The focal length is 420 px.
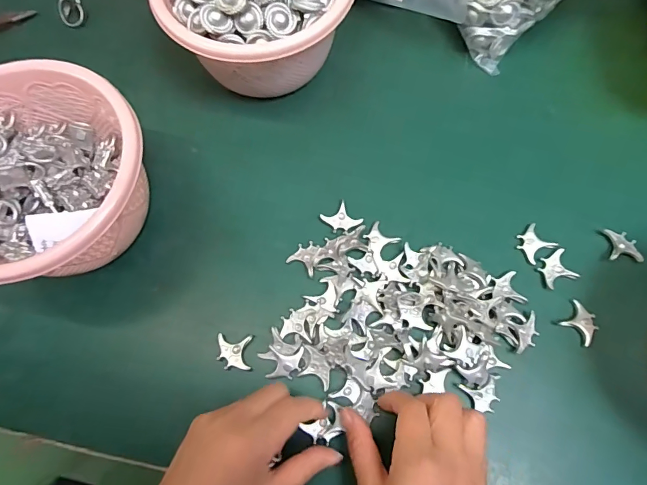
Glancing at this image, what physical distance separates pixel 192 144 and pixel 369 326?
210 mm

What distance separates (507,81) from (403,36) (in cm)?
10.1

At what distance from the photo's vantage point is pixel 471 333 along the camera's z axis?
0.286 meters

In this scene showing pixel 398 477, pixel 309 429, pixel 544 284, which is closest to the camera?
pixel 398 477

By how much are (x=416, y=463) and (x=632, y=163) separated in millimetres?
293

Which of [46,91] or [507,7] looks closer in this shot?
[46,91]

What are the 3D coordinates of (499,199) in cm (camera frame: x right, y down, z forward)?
(14.6, -3.6, 34.8)

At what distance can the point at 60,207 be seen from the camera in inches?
11.78

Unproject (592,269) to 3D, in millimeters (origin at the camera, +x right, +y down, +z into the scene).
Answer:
(202, 21, 314)

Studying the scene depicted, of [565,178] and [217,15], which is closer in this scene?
[217,15]

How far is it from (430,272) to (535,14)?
9.42 inches

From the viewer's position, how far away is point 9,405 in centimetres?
28.9

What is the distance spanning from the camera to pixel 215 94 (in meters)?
0.370

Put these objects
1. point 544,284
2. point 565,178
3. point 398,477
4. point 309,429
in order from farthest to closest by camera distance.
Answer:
point 565,178 → point 544,284 → point 309,429 → point 398,477

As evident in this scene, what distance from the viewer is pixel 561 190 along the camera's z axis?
343mm

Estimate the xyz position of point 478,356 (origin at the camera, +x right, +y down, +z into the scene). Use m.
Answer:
(0.106, 0.078, 0.288)

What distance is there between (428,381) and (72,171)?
0.293 m

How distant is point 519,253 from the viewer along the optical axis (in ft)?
1.051

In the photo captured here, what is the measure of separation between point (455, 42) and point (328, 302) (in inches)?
10.32

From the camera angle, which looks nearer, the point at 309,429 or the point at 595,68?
the point at 309,429

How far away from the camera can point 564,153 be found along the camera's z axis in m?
0.352

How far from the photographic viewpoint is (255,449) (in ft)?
0.725

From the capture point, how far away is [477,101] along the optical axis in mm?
371
